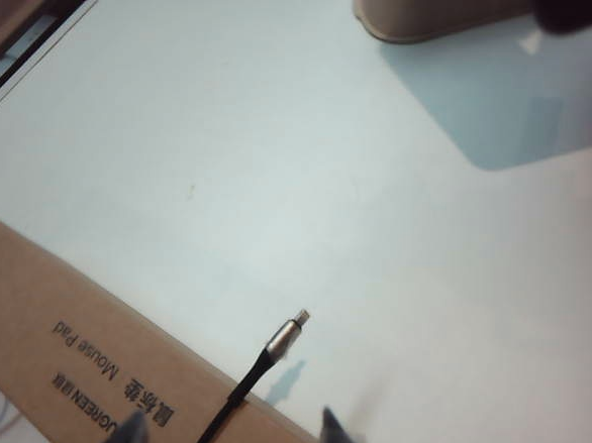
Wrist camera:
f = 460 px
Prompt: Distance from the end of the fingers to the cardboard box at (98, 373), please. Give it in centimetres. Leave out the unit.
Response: 15.3

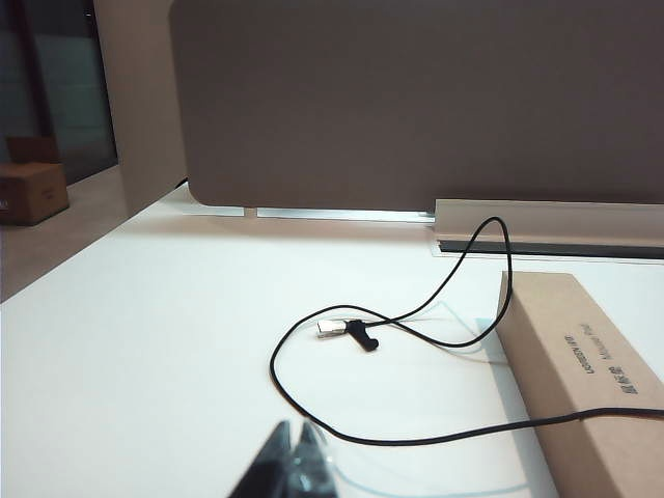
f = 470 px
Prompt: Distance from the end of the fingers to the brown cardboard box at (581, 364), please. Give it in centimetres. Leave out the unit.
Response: 28.9

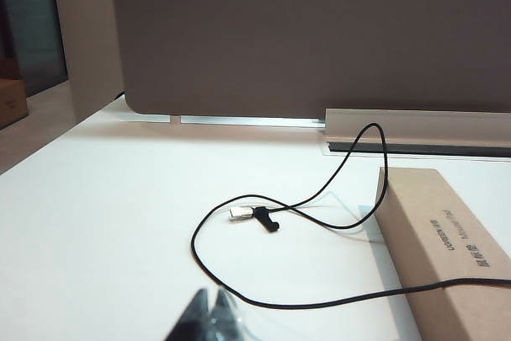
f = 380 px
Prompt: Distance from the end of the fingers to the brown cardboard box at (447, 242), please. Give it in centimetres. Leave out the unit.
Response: 29.1

